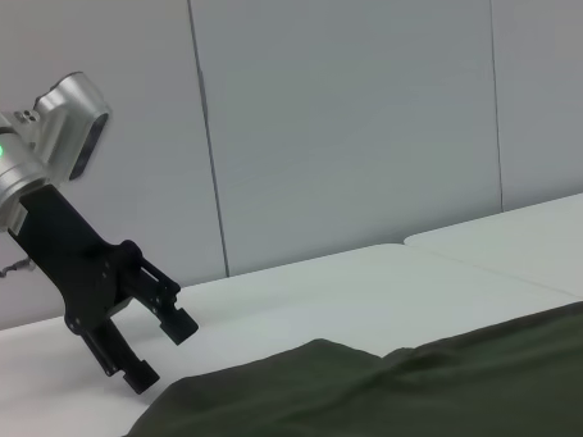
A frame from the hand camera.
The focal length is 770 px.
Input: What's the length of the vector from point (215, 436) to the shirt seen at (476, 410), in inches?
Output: 6.2 in
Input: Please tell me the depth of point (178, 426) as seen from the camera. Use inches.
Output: 19.3 in
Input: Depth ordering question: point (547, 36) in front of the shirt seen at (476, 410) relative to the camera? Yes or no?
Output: no
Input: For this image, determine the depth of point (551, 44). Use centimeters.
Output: 101.3 cm
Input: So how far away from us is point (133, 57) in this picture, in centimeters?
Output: 80.5 cm
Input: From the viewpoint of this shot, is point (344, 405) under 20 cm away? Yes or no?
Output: no
